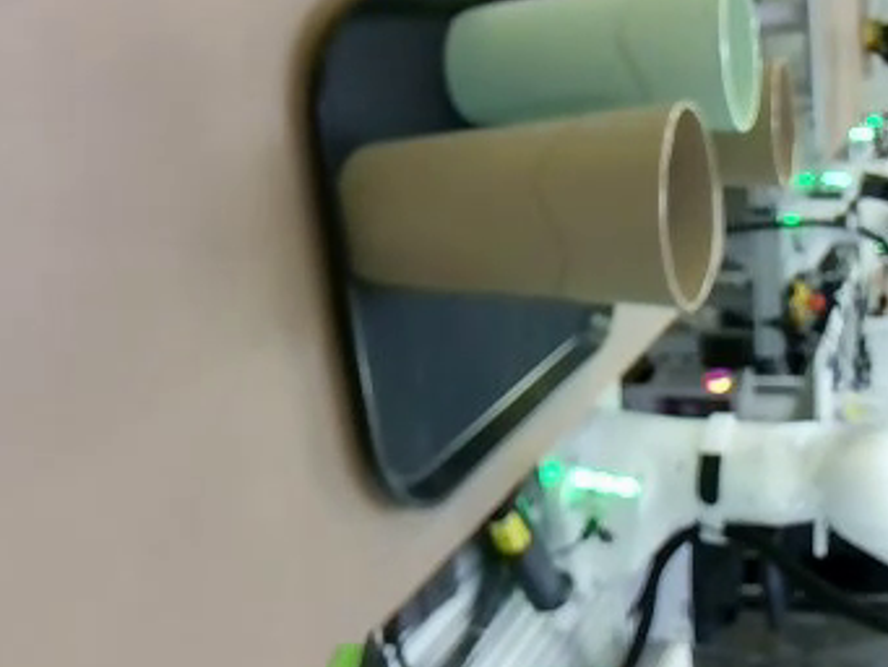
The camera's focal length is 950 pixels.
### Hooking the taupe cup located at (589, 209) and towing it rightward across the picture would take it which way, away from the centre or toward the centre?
Away from the centre

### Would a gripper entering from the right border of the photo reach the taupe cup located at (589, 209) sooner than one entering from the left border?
Yes

